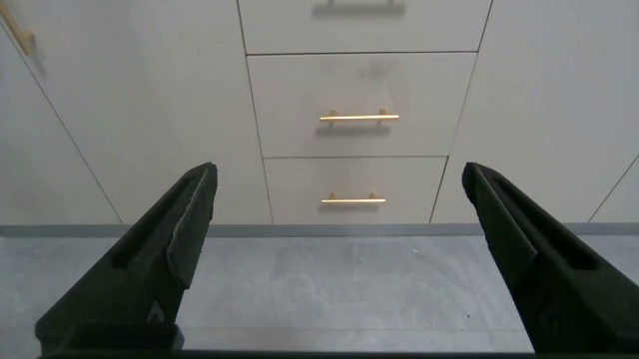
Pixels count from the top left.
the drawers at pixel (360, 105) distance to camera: 59.7 centimeters
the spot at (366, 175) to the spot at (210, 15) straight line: 42.3 centimeters
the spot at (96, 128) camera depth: 64.3 centimeters
